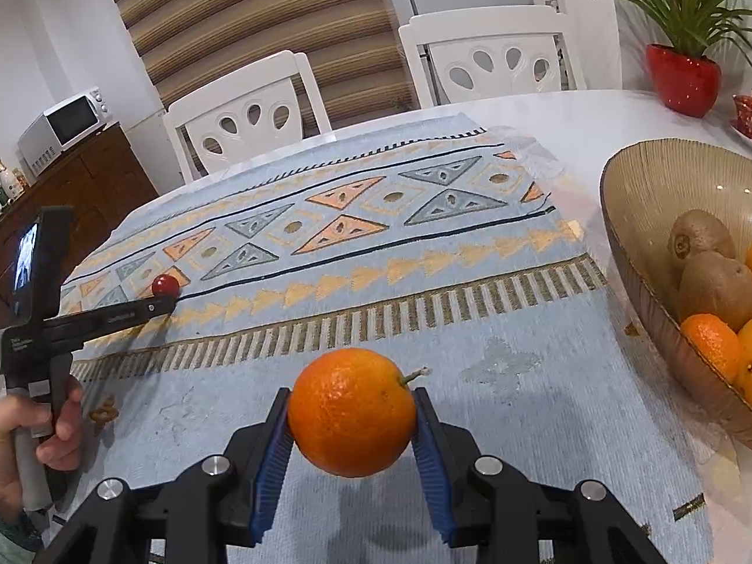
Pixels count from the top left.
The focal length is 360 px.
Picture-wise, is the microwave at [82, 114] up or down from the orange at [351, 407]?

up

Which horizontal direction does the orange at [351, 407] take toward the wooden sideboard at [98, 177] in this image, right or left?

left

Measured from the camera, is the orange at [351, 407] farther or closer than the microwave at [82, 114]?

closer

